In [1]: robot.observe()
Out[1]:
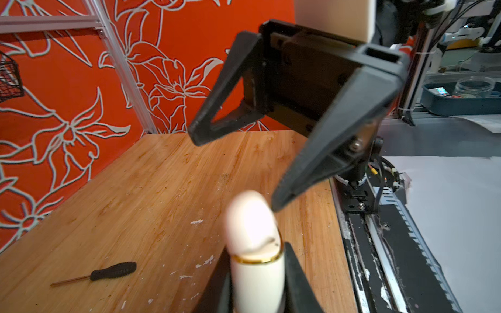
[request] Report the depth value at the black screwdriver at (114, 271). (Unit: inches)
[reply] Roughly 13.2 inches
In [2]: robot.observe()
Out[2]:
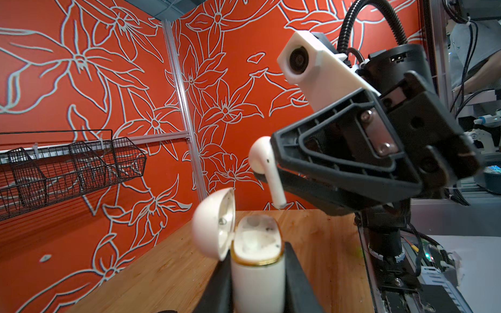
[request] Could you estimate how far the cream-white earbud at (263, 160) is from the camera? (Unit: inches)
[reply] Roughly 3.3 inches
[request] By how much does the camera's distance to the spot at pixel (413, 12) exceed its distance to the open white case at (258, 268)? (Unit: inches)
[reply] Roughly 18.8 inches
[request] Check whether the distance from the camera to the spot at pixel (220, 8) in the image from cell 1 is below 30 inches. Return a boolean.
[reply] True
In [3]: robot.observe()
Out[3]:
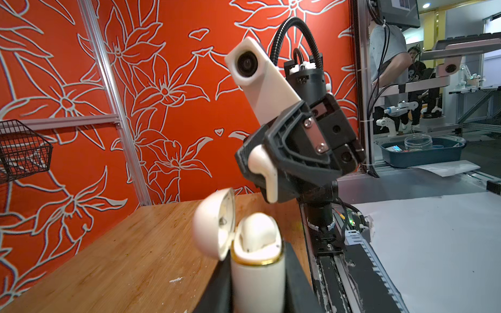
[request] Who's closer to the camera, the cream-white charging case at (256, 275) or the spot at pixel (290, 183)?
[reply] The cream-white charging case at (256, 275)
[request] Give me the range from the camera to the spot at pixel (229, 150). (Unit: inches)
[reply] Roughly 31.8 inches
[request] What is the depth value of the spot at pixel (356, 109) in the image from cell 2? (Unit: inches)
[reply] Roughly 4.2 inches
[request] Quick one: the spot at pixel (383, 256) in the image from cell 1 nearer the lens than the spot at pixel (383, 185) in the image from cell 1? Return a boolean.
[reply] True
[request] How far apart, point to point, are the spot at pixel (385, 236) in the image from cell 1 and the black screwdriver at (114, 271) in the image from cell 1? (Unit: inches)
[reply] Roughly 19.1 inches
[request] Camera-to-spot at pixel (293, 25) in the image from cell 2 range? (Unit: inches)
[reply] Roughly 27.2 inches
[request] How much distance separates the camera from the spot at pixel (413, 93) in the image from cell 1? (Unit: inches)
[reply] Roughly 22.0 inches
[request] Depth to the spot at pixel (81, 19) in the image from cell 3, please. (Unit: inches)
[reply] Roughly 28.3 inches
